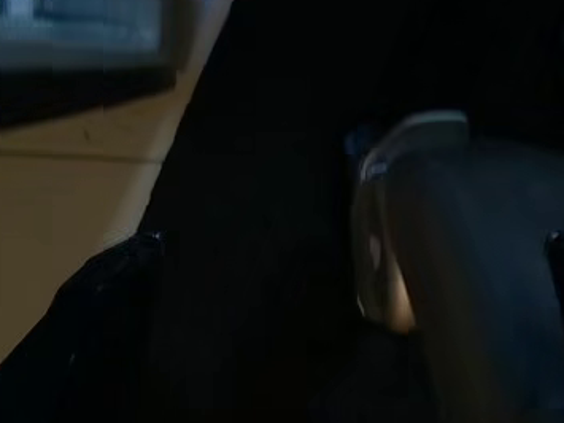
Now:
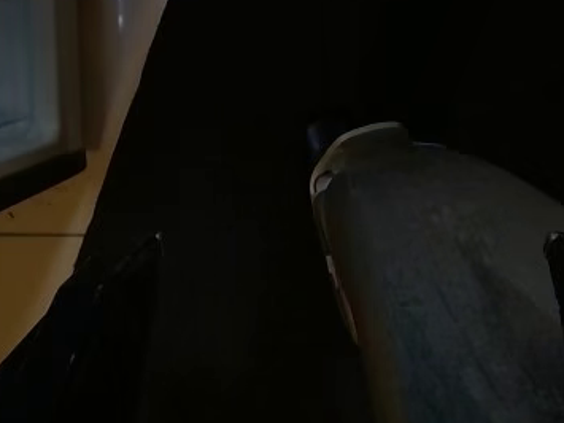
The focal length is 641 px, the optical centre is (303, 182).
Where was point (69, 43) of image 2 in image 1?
out of view
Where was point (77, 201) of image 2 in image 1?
[157, 125]
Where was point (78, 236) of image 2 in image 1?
[156, 163]
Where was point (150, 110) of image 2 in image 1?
[239, 35]
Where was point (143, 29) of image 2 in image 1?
out of view
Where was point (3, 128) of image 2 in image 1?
[113, 27]
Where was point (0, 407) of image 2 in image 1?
on the gripper
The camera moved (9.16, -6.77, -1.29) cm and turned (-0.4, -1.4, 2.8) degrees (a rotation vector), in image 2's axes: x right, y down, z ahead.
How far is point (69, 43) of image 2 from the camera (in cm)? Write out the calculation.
Match in image 1: out of view, so can't triangulate
Depth by eye ≈ 53.7 cm
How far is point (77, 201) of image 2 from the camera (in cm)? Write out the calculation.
Match in image 1: (157, 125)
Lens distortion: small
Without the rotation = (157, 125) rotated by (0.4, 1.4, -2.8) degrees = (171, 128)
Shift in x = 171 - 77 = 94 px
Pixels from centre = 171 - 303 = -132 px
Depth = (focal length × move right - pixels from centre × move ahead) / shift = (641 × 9.16 - (-132) × (-1.29)) / 94 = (5871.56 - 170.28) / 94 = 5701.28 / 94 = 60.7 cm
